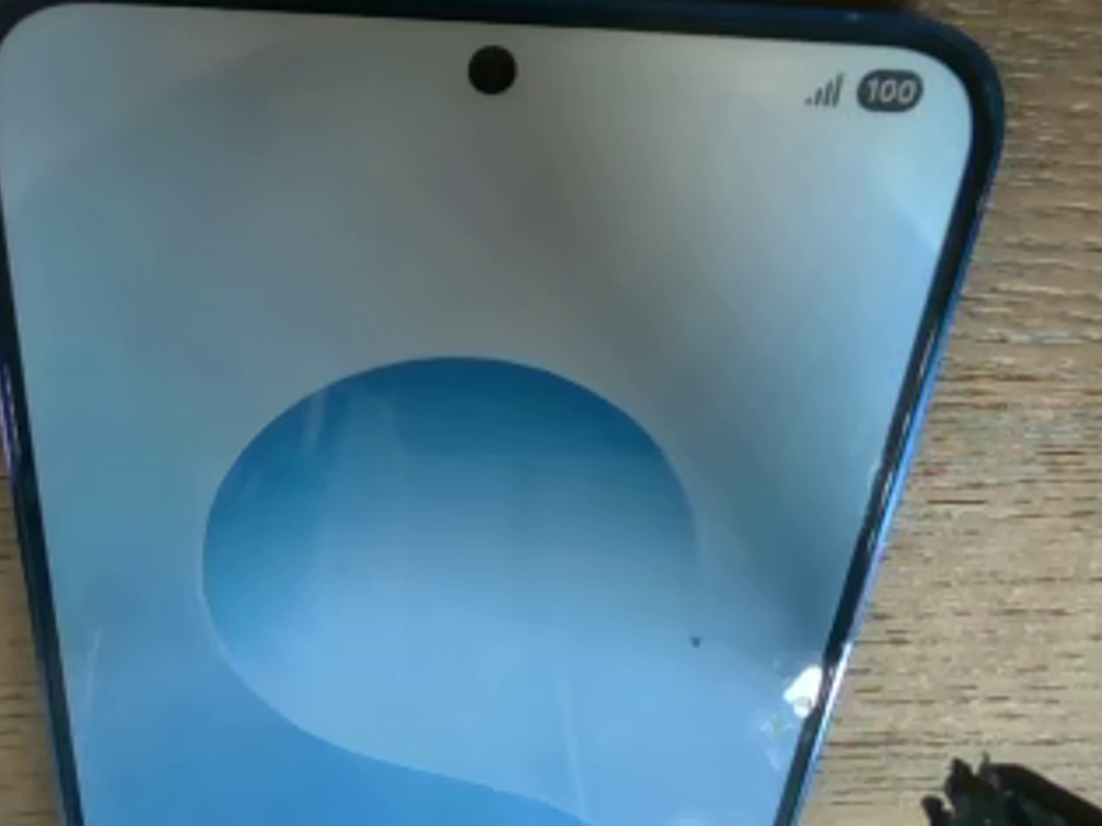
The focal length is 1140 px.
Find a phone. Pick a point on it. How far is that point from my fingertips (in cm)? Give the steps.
Where the fingertips would meet: pixel (427, 817), depth ≈ 9.5 cm
Phone: pixel (474, 267), depth ≈ 8.7 cm
Forward = object depth − fingertip depth = 8.7 − 9.5 = -0.8 cm
Right of the fingertips ≈ 0.4 cm
Down from the fingertips ≈ -4.5 cm
Total distance = √(forward² + right² + down²) = √((-0.8)² + 0.4² + (-4.5)²) = 4.6 cm
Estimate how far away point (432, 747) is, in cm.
11.1
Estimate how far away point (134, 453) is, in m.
0.10
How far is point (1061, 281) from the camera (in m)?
0.10
